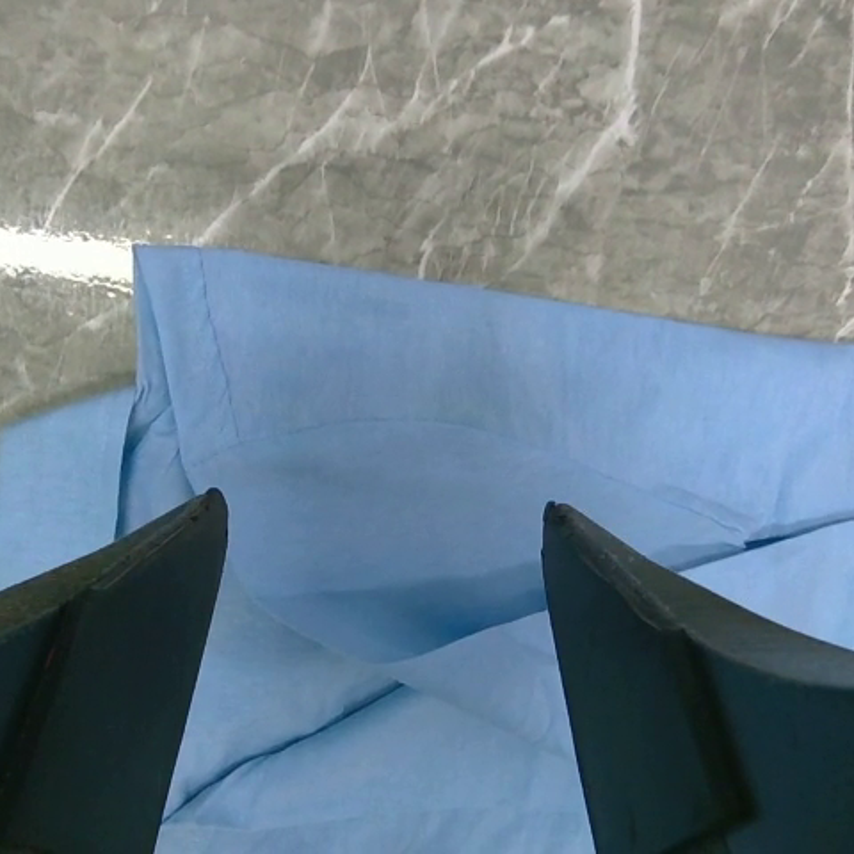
### In the direction the gripper is pointing, how far off is the blue cloth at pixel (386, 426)? Reply in plain English.
Something like 8.7 cm.

### Within 4 cm, is the end effector aimed at the blue cloth? (Y/N)
N

